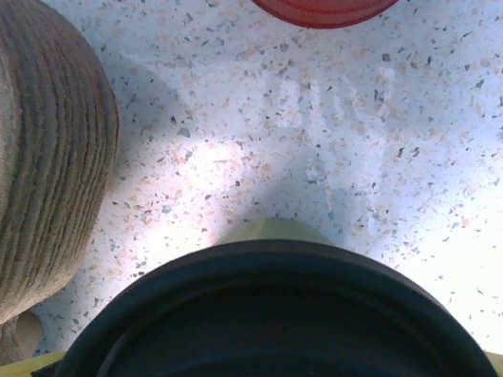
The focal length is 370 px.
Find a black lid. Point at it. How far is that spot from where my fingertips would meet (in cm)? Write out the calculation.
Where the fingertips would meet: at (266, 369), depth ~ 9.3 cm
Black lid: at (279, 350), depth ~ 5.2 cm
Forward = object depth - fingertip depth = 5.2 - 9.3 = -4.1 cm
Right of the fingertips ~ 0.1 cm
Down from the fingertips ~ -1.8 cm
Total distance = sqrt(forward**2 + right**2 + down**2) = sqrt((-4.1)**2 + 0.1**2 + (-1.8)**2) = 4.5 cm
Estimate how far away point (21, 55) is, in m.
0.08
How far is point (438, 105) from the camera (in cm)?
15.7
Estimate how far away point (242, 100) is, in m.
0.16
